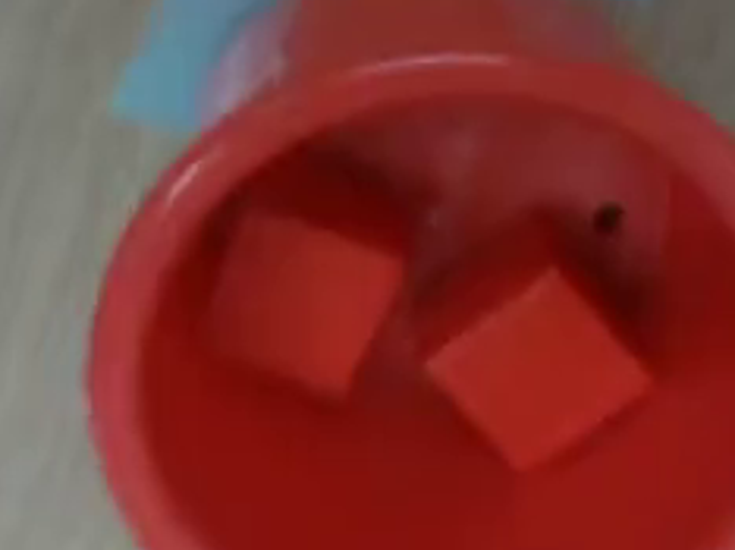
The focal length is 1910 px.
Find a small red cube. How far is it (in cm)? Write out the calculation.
Pixel: (522, 350)
Edges: (465, 271), (582, 435)
Span in the image = √((582 − 465)² + (435 − 271)²) = 201 px
Physical span ≈ 3.1 cm
Depth = focal length × physical span ÷ span in the image = 1910 × 3.1 ÷ 201 = 29.5 cm
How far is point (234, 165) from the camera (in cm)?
23.6
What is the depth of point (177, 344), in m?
0.27
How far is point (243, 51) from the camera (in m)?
0.29
